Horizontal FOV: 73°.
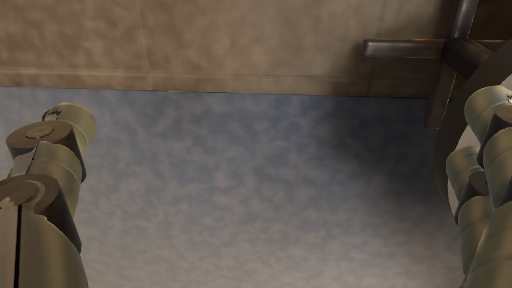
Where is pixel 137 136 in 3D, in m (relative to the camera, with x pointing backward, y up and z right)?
(-1.049, 0.023, -0.358)

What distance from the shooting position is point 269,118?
3.228 feet

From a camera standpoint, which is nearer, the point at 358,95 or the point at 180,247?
the point at 358,95

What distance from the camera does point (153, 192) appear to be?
3.797ft

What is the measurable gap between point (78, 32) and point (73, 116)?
3.028 feet

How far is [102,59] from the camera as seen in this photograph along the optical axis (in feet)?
3.077

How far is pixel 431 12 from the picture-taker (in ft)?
2.678

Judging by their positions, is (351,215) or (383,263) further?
(383,263)

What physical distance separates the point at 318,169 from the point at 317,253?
36.7 centimetres

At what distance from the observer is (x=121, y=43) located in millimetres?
911

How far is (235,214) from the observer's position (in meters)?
1.180

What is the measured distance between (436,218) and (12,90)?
135.0cm

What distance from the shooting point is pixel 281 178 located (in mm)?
1088

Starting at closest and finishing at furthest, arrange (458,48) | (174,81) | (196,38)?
1. (458,48)
2. (196,38)
3. (174,81)

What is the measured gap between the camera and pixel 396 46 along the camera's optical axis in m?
0.775

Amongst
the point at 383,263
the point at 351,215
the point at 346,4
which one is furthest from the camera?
the point at 383,263

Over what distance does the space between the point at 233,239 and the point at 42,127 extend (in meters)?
1.184

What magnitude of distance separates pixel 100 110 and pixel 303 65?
0.597 m

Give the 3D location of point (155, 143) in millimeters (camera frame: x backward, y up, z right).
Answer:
(-1057, 2, -306)

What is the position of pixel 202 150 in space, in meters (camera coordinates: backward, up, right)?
(-1.057, -0.020, -0.163)

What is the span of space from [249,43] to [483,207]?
838 mm

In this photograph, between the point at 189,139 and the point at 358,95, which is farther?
the point at 189,139

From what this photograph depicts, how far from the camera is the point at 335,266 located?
1.273 meters
